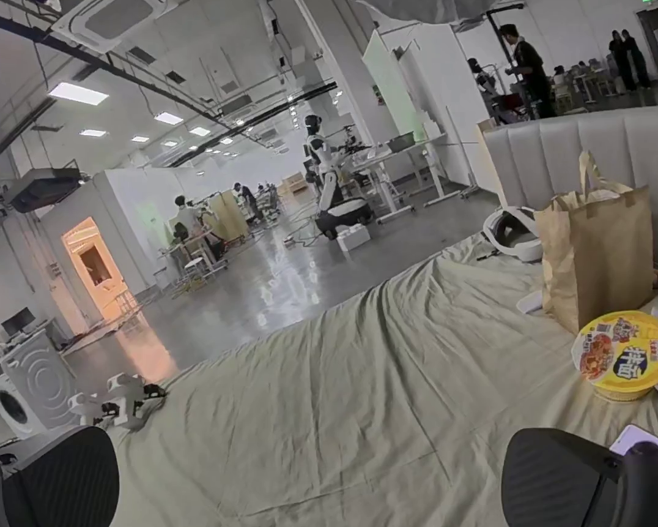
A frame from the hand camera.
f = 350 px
The surface at (334, 188) vs the surface at (301, 422): is the first one nearer the camera? (Y/N) -> N
Kindly provide the distance between the surface at (125, 324) and the surface at (32, 68). -> Roughly 16.4 ft.
Let me know the depth of the surface at (482, 341). -> 2.3 ft or so.
how far away is the surface at (334, 188) from the surface at (184, 167) -> roughly 14.7 ft
